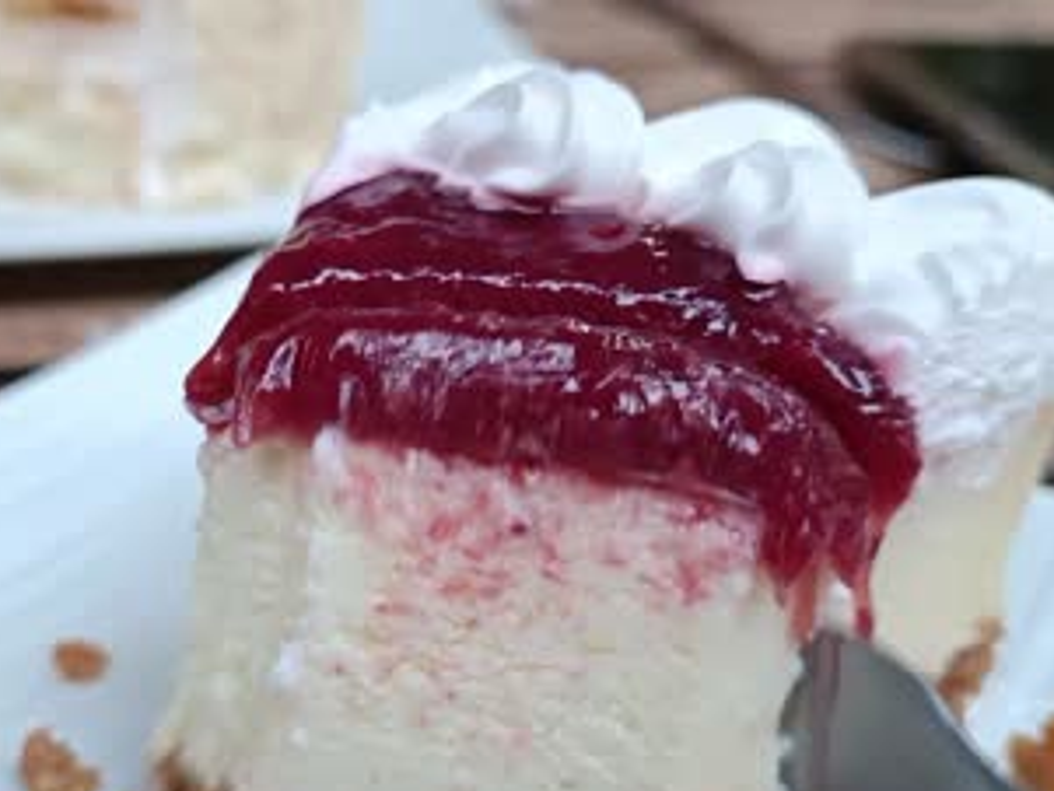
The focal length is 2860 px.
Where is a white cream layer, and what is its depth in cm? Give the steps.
Location: (527, 649)
Opposite edges: (183, 670), (996, 614)
Size in the image = sqrt((996 - 183)**2 + (670 - 614)**2) = 815 px
Real size ~ 6.5 cm
Depth = focal length * real size / size in the image = 2860 * 6.5 / 815 = 22.8 cm
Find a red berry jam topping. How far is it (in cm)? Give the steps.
Location: (565, 362)
Opposite edges: (257, 285), (915, 453)
Size in the image = sqrt((915 - 257)**2 + (453 - 285)**2) = 679 px
Real size ~ 5.3 cm
Depth = focal length * real size / size in the image = 2860 * 5.3 / 679 = 22.3 cm
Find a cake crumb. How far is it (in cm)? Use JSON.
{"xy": [1052, 761], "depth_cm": 24.7}
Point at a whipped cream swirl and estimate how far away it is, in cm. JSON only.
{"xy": [800, 225], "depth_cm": 23.3}
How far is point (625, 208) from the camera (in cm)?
24.1
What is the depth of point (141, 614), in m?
0.261
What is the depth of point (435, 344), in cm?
22.3
